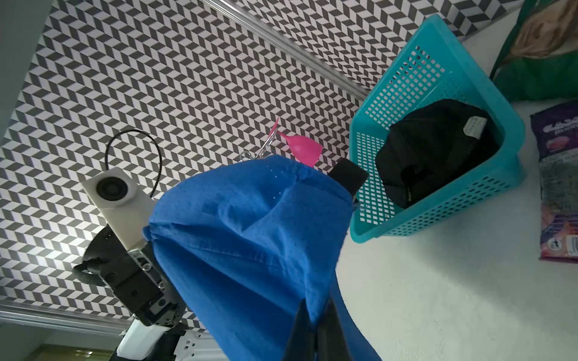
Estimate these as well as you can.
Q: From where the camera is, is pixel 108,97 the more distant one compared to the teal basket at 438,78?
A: Yes.
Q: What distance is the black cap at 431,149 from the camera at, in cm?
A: 33.5 centimetres.
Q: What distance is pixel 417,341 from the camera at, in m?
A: 0.301 metres.
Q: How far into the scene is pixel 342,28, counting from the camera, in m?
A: 0.538 metres.
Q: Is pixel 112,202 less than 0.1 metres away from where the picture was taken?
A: No.
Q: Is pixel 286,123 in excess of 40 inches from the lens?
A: No.
